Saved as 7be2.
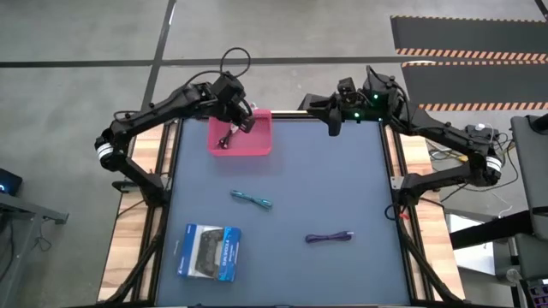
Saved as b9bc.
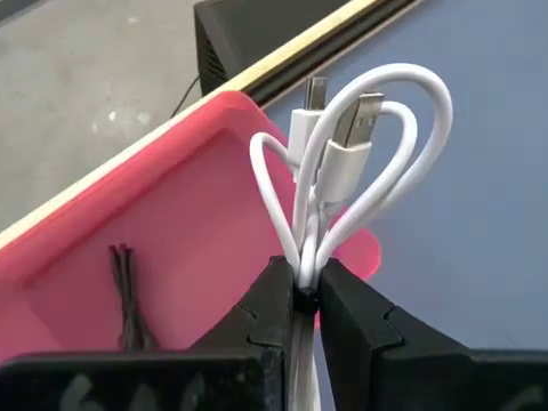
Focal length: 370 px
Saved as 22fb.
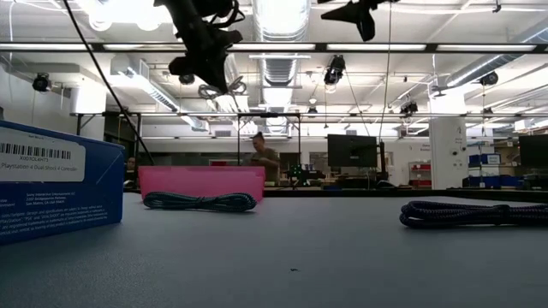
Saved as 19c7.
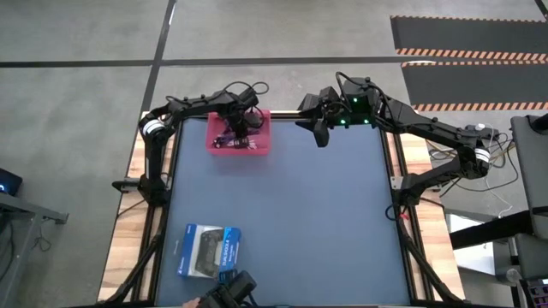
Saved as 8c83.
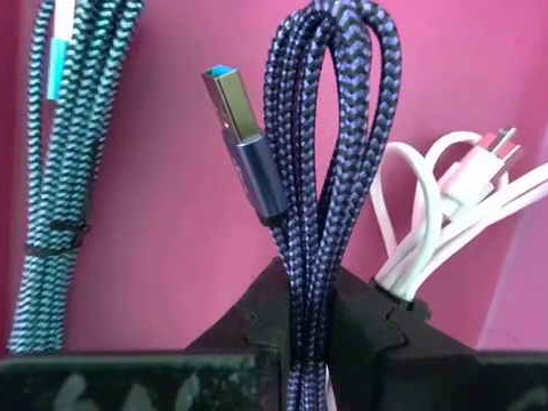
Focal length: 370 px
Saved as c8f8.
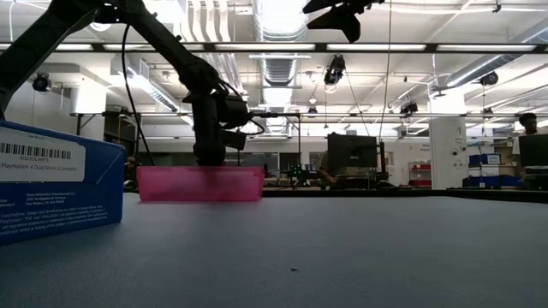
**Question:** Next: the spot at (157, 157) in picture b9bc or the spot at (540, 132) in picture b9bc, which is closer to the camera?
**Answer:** the spot at (157, 157) in picture b9bc

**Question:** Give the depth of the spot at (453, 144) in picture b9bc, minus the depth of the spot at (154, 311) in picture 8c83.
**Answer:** 260 millimeters

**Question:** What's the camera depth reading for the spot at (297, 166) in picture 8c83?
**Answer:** around 85 millimeters

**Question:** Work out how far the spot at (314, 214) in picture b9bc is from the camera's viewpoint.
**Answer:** around 106 millimeters

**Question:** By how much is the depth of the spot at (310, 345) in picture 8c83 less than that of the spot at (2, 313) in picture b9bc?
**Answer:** 194 millimeters

